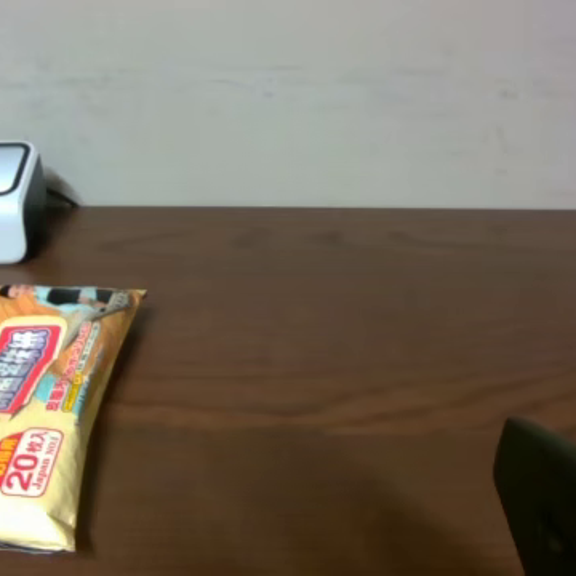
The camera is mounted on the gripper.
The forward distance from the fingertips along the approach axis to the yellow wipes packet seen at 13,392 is 17 centimeters.
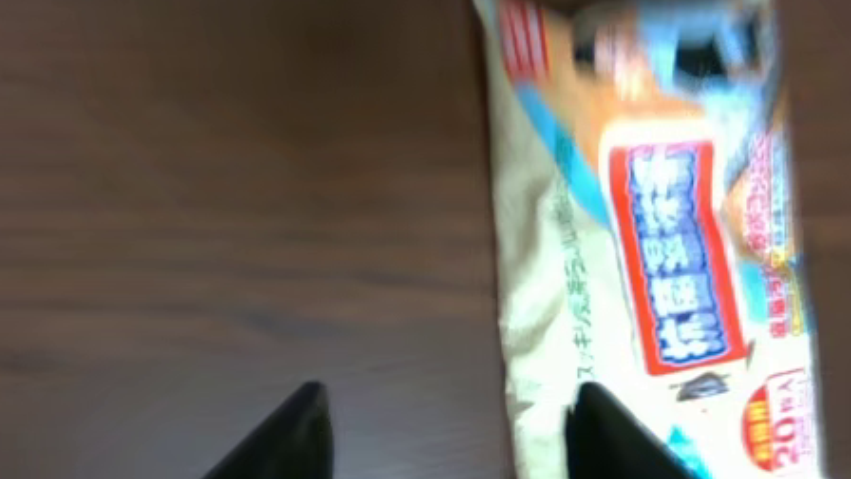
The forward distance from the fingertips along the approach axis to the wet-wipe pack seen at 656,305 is 10 centimeters.
